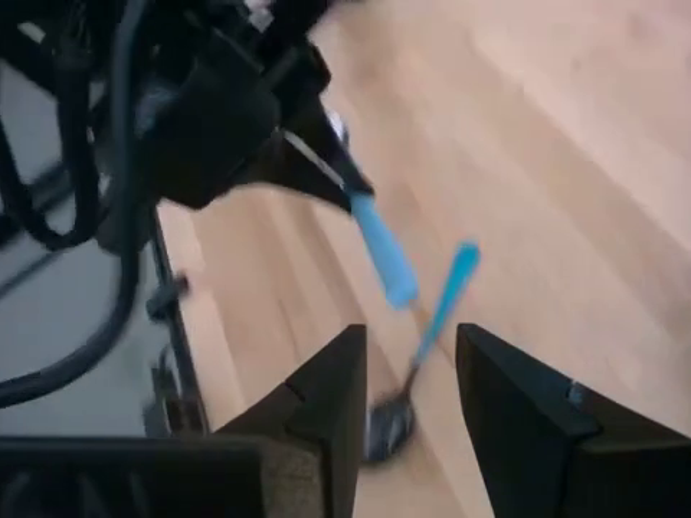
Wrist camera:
How far is it, along the gripper's heading, from the fingertips to the light-blue handle located at [393, 266]? In cm, please. Digits only. 10
